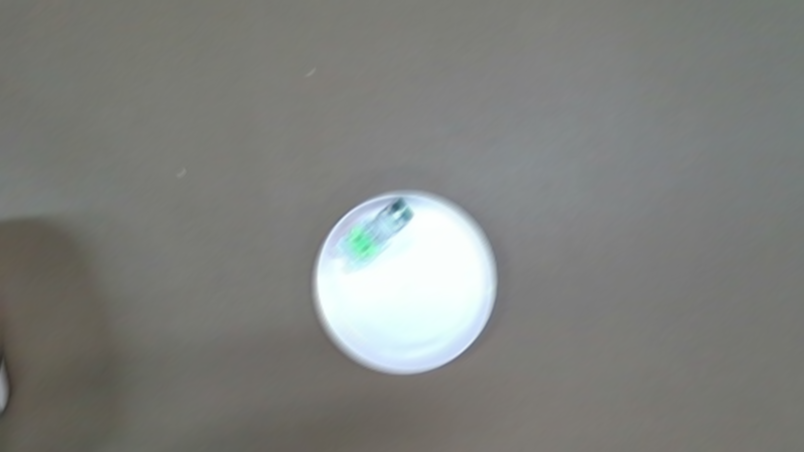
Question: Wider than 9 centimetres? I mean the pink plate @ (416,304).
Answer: Yep

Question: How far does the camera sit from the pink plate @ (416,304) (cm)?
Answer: 63.8 centimetres

